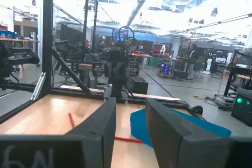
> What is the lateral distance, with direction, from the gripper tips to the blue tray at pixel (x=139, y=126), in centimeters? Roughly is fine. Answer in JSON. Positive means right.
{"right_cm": 6}
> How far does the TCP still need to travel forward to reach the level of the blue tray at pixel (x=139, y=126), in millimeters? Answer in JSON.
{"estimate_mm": 285}
